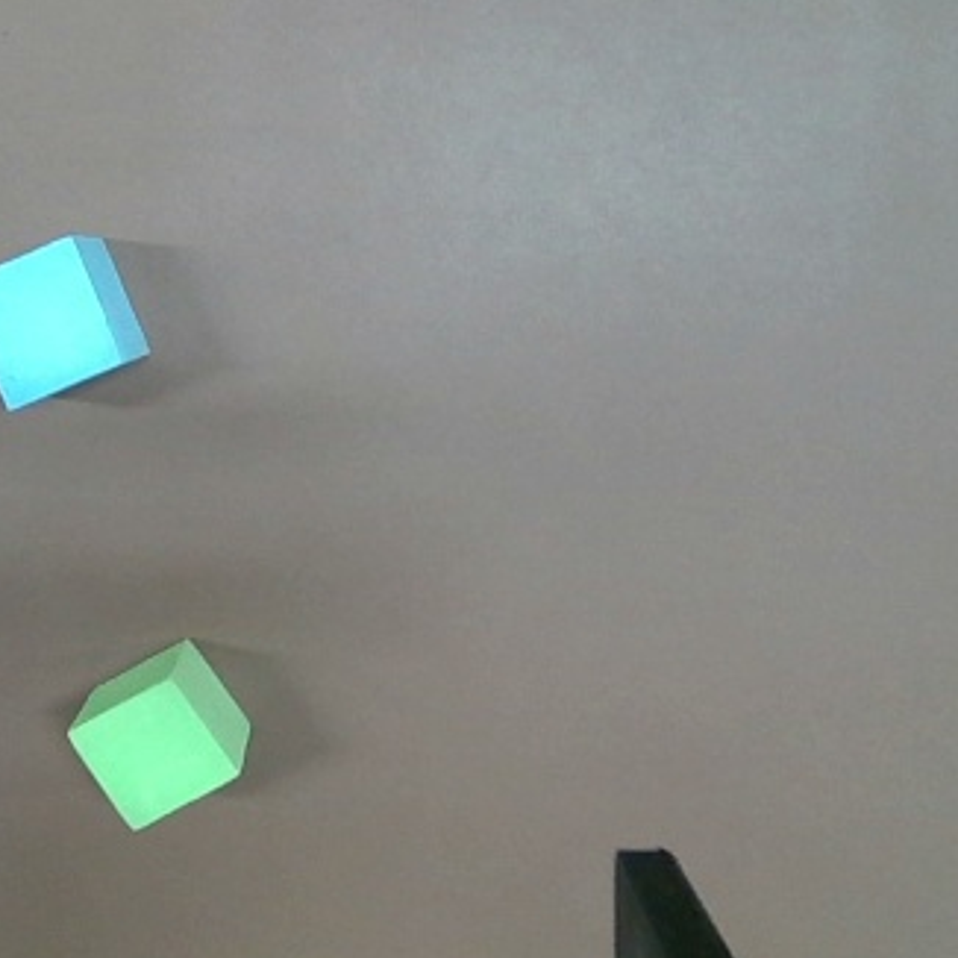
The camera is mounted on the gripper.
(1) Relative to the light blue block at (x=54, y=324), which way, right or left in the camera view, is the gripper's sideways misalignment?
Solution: right
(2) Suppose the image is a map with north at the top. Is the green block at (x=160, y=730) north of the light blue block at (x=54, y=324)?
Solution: no
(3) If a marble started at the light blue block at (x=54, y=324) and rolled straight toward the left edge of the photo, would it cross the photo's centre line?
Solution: no
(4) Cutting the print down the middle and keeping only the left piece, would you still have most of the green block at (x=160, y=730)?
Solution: yes
